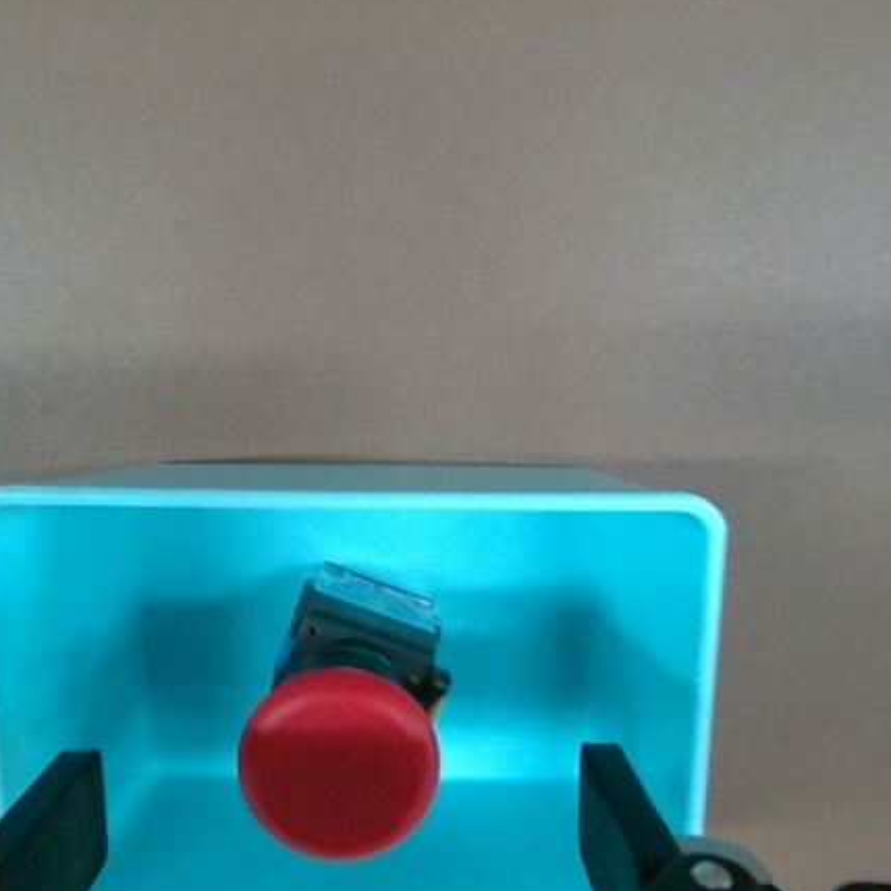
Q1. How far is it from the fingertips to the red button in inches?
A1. 0.6 in.

